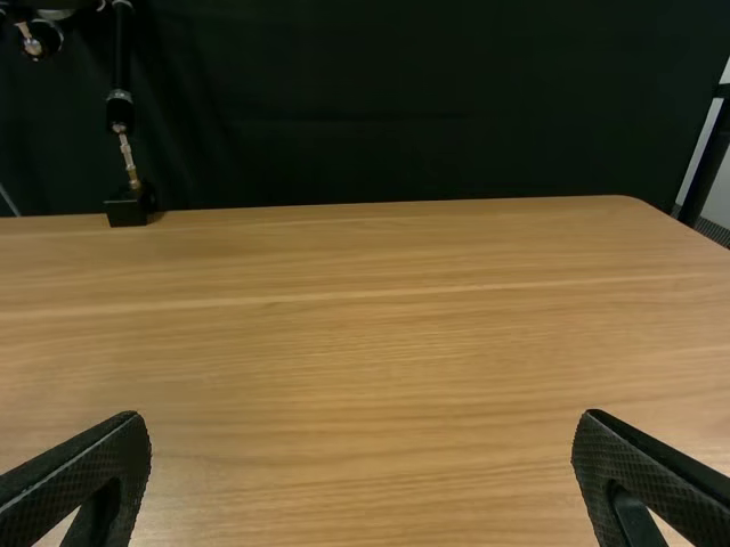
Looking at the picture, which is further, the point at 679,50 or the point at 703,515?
the point at 679,50

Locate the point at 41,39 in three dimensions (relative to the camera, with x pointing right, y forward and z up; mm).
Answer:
(-328, 455, 246)

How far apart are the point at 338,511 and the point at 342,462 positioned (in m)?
0.031

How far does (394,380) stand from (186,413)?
0.146m

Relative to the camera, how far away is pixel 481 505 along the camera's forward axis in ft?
0.794

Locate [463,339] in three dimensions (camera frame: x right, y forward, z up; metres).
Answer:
(0.088, 0.367, -0.053)

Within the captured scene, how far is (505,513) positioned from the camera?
0.779ft

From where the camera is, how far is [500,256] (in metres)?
0.489

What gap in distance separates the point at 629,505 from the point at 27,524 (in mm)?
99

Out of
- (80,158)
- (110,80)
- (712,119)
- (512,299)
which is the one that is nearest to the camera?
(512,299)

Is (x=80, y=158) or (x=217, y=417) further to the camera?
(x=80, y=158)

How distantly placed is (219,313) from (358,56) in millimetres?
426

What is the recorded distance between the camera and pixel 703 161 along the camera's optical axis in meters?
0.754

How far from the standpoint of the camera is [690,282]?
1.455 ft

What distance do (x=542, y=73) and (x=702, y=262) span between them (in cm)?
35.1

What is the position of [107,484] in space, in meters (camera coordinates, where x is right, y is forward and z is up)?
(-0.047, 0.082, -0.039)

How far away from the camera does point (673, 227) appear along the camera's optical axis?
55.3cm

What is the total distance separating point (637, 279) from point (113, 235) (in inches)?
23.35

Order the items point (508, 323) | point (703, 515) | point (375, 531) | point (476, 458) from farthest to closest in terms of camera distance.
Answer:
point (508, 323) > point (476, 458) > point (375, 531) > point (703, 515)

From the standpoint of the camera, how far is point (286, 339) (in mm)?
367

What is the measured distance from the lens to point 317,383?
0.323 metres

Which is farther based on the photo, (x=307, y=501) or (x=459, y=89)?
(x=459, y=89)

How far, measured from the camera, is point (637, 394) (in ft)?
1.024
